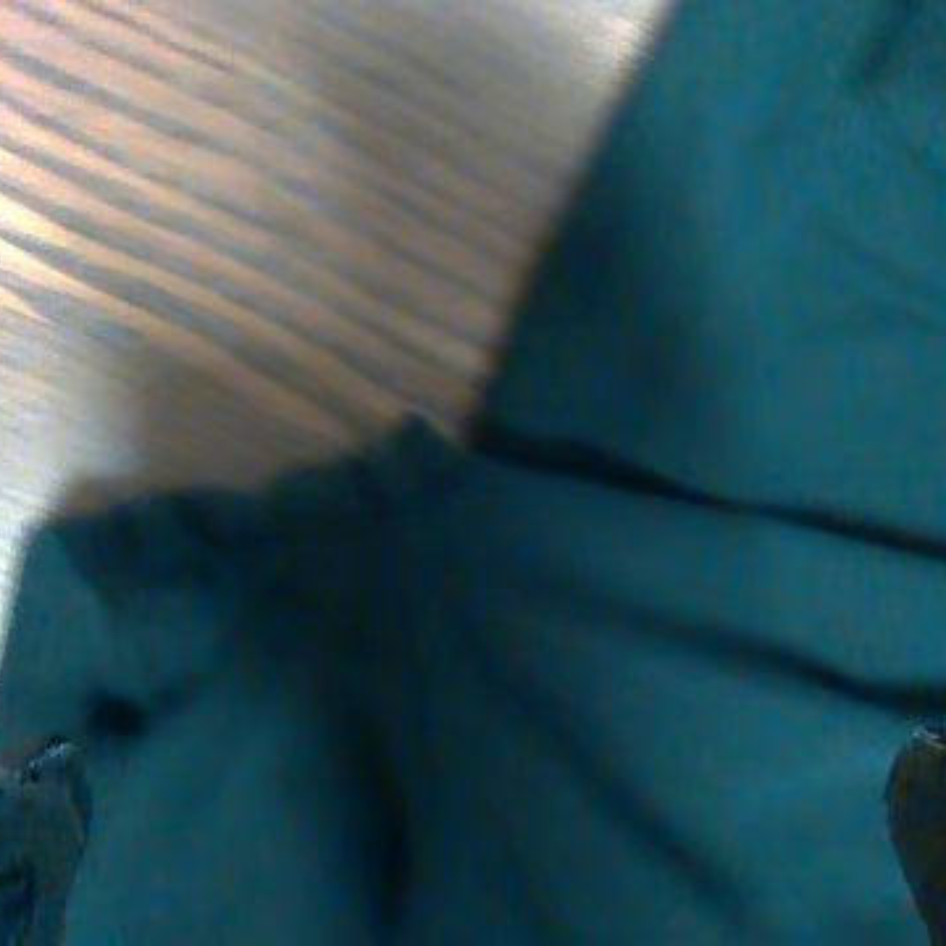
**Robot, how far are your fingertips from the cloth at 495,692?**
0.122 meters

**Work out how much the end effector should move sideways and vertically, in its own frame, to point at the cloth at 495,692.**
right by 0.001 meters and down by 0.072 meters

